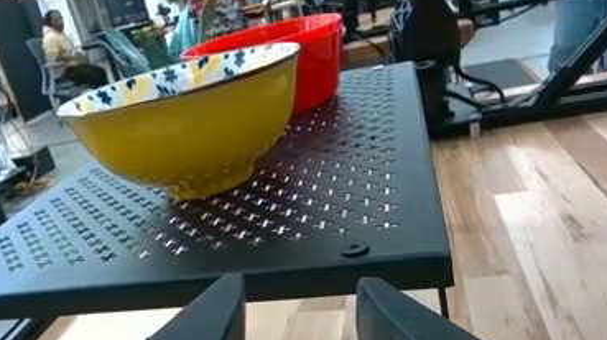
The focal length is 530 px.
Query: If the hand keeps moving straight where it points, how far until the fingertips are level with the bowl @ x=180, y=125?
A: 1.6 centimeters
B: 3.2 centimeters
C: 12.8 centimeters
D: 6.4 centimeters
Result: C
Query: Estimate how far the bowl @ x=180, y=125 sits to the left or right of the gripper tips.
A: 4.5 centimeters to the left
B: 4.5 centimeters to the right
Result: A
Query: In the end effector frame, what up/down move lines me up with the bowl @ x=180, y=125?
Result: 1.3 centimeters up
